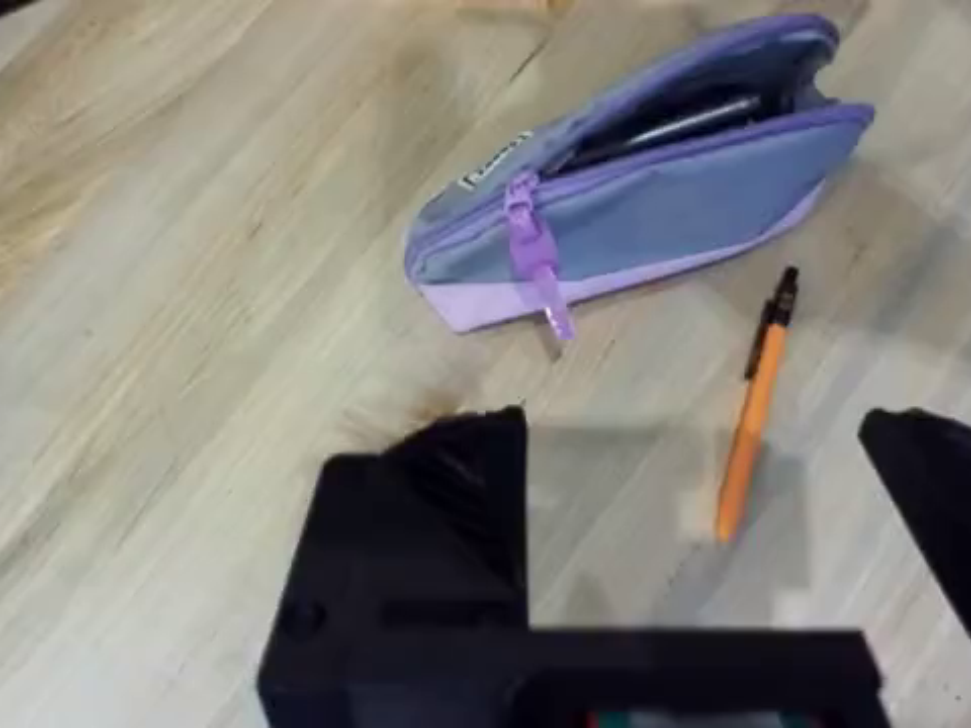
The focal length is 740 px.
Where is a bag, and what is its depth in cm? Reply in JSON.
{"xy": [640, 191], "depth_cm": 30.7}
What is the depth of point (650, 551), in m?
0.371
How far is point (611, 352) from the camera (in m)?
0.388
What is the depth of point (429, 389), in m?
0.384
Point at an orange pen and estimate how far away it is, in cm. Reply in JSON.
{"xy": [779, 310], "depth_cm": 38.4}
